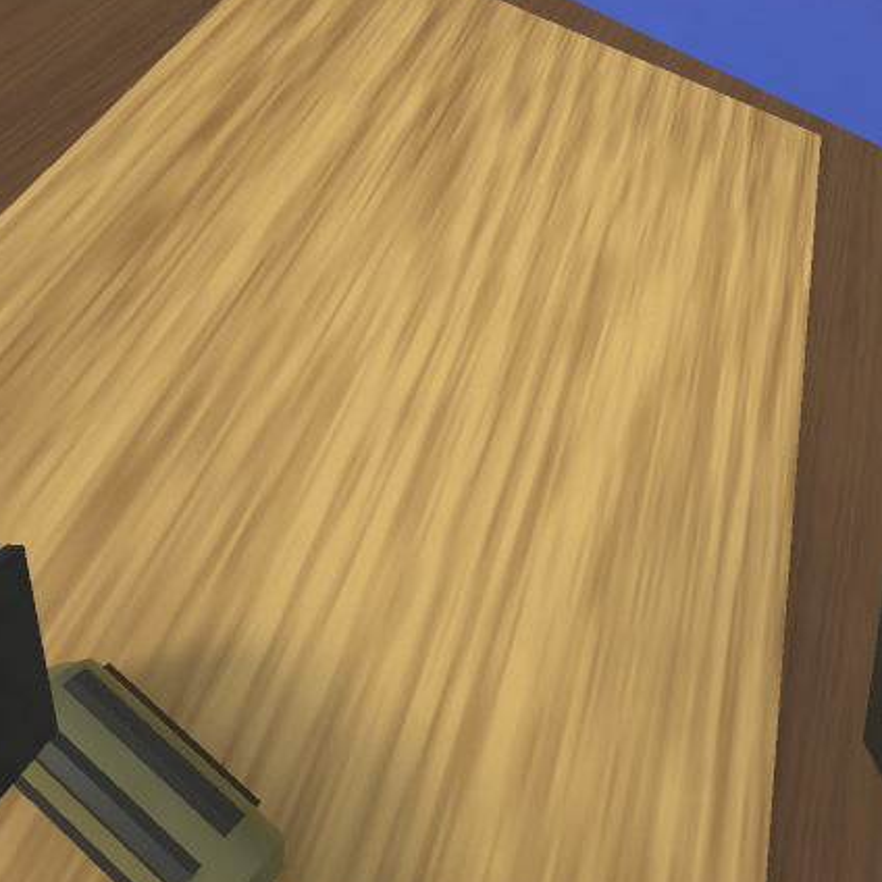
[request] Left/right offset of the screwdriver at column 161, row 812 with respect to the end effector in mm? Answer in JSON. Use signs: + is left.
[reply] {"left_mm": 50}
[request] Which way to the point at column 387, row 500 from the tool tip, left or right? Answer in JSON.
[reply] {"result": "left"}
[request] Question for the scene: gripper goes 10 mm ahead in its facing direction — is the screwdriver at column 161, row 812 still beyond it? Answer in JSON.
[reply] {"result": true}
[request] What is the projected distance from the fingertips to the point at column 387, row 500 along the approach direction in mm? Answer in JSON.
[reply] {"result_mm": 87}
